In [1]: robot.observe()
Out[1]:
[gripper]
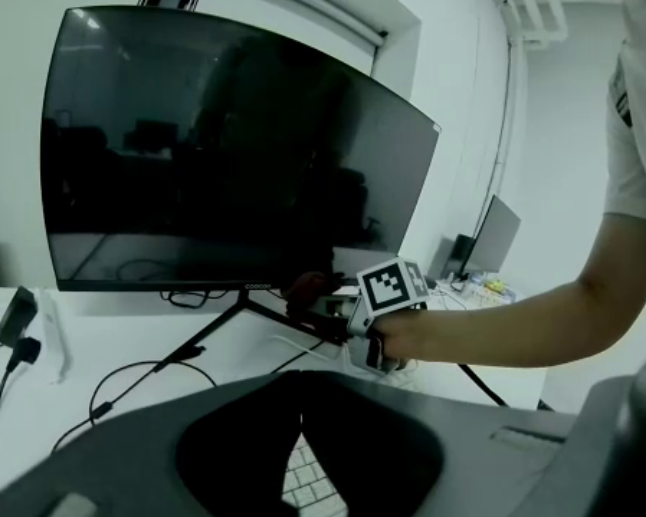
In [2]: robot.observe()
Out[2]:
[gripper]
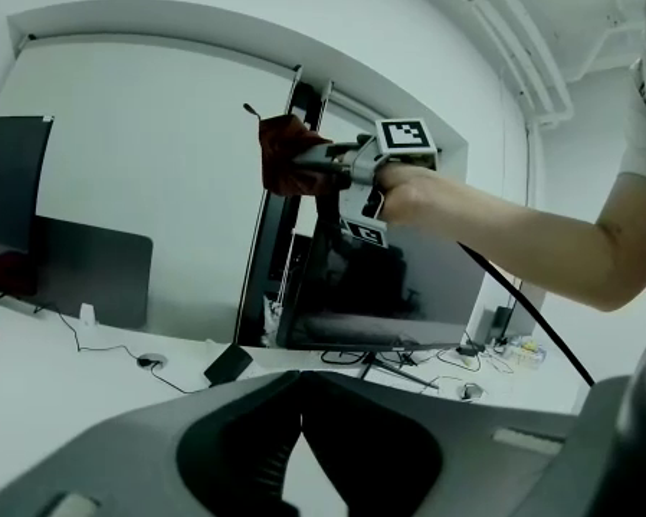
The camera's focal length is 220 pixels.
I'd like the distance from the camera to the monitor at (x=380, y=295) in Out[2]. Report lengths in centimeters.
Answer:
48.3 cm, roughly.
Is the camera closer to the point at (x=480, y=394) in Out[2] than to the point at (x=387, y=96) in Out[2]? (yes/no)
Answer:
yes
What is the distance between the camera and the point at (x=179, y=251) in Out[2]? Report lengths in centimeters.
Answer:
It's 61.1 cm away.
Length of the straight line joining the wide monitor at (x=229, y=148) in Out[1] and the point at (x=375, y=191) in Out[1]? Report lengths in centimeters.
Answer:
Just about 25.4 cm.
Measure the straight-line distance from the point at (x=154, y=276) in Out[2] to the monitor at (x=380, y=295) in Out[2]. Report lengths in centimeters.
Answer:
I get 68.1 cm.
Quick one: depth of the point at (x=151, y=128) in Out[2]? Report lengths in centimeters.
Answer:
51.6 cm.
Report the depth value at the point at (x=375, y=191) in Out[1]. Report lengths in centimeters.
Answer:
38.1 cm.
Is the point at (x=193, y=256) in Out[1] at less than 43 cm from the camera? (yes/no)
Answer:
yes
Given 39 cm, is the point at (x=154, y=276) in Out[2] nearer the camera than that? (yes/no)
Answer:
no
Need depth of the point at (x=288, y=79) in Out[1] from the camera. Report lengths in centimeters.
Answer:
Its depth is about 23.1 cm.
